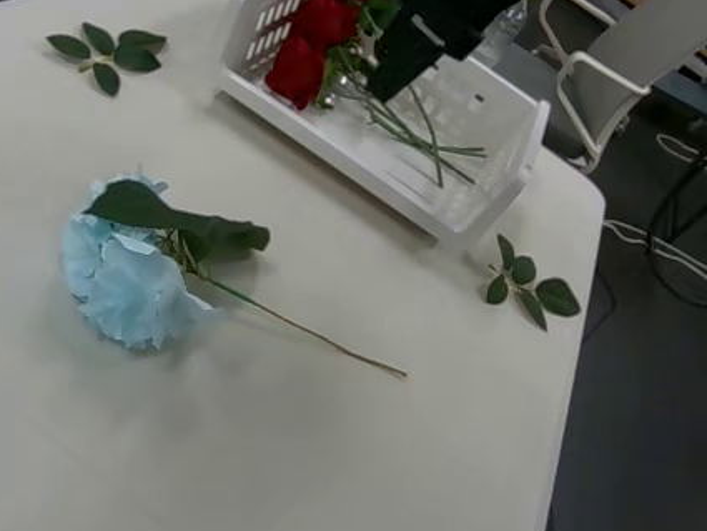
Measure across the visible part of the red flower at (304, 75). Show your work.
True span ≈ 6.4 cm
Opposite edges: (276, 55), (321, 87)
Span in the image = √((321 - 276)² + (87 - 55)²) = 55 px
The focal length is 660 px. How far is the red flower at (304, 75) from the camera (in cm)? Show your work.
Distance = focal length · true span / span in the image = 660 · 6.4 / 55 = 76.8 cm
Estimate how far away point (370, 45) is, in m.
0.840
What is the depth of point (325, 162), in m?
0.754
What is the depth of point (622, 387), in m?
2.125
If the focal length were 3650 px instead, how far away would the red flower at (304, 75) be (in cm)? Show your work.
Distance = focal length · true span / span in the image = 3650 · 6.4 / 55 = 424.7 cm
